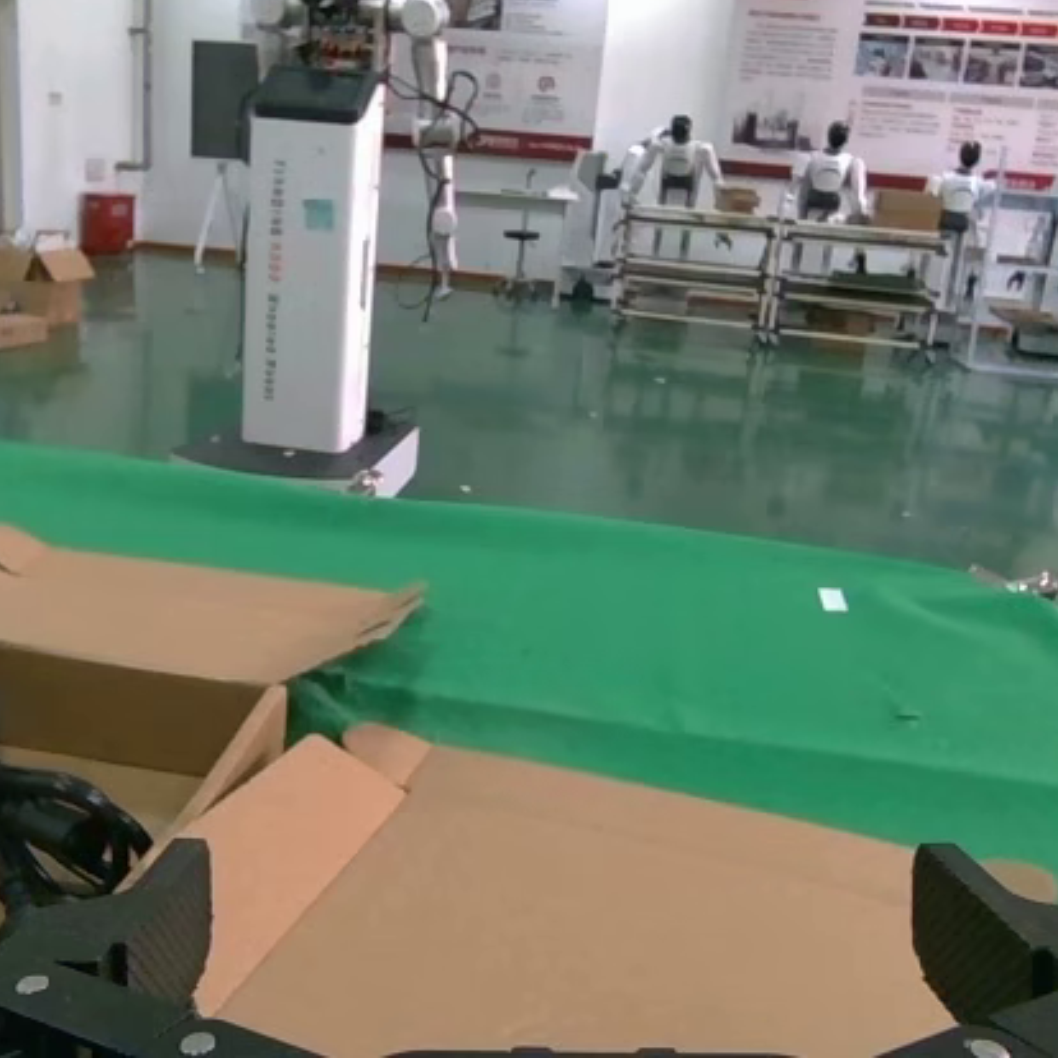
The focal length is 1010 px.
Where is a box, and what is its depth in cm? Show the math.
Position in the image: (903, 208)
Edge pixels: (876, 206), (939, 214)
Size in the image = √((939 - 876)² + (214 - 206)²) = 64 px
Actual size ≈ 36.9 cm
Distance = focal length × actual size / size in the image = 1010 × 36.9 / 64 = 582.3 cm
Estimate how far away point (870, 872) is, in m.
0.411
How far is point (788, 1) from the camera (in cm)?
626.4
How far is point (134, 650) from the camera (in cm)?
54.5
